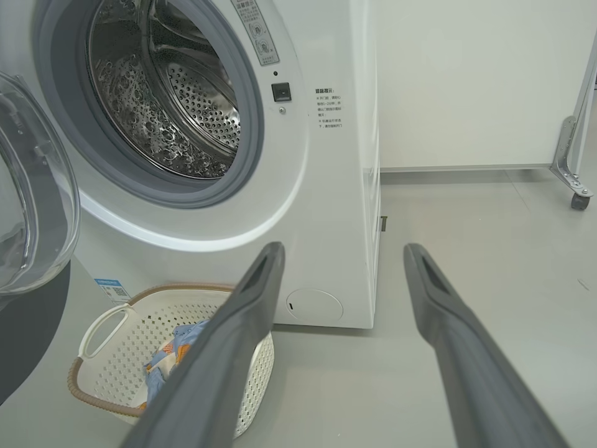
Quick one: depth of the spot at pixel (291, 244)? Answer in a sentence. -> The range from the camera to the spot at pixel (291, 244) is 18.3 inches.
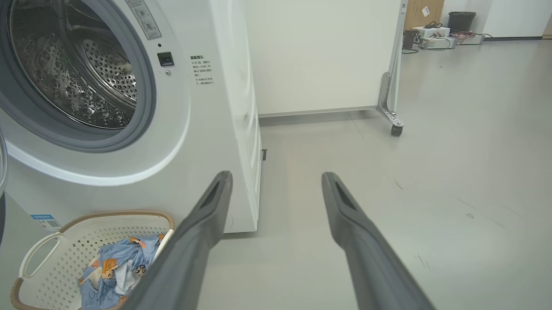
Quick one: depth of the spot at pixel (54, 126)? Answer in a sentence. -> The range from the camera to the spot at pixel (54, 126) is 16.4 inches.
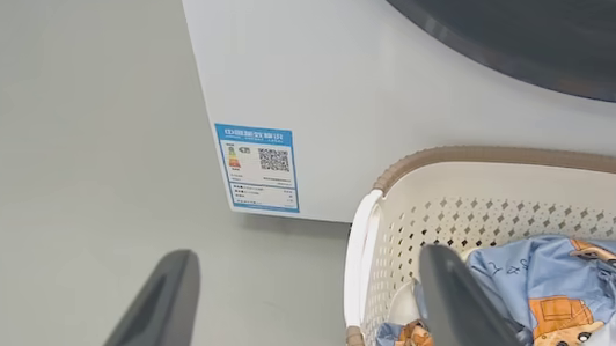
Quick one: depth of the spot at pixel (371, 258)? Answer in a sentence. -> The range from the camera to the spot at pixel (371, 258) is 14.5 inches.
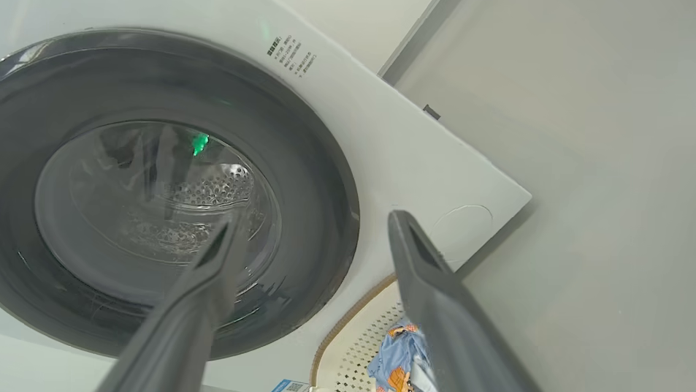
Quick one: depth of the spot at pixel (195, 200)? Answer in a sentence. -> The range from the camera to the spot at pixel (195, 200) is 17.6 inches.
